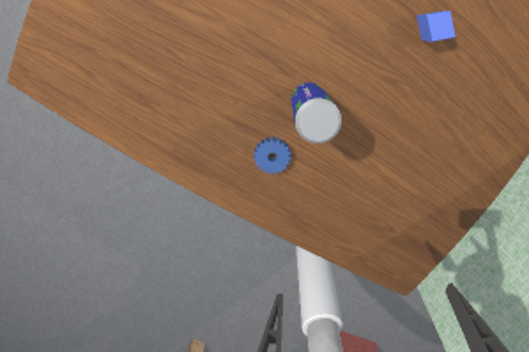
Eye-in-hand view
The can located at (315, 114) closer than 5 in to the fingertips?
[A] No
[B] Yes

[A] No

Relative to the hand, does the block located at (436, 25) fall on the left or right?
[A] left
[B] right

[B] right

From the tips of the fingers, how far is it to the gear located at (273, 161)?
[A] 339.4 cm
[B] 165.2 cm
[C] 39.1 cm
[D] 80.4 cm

[C] 39.1 cm

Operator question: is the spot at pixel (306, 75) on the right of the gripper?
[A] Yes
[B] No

[B] No

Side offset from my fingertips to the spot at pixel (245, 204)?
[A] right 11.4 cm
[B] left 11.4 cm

[B] left 11.4 cm

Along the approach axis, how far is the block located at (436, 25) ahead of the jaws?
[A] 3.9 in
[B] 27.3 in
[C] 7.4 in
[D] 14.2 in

[D] 14.2 in

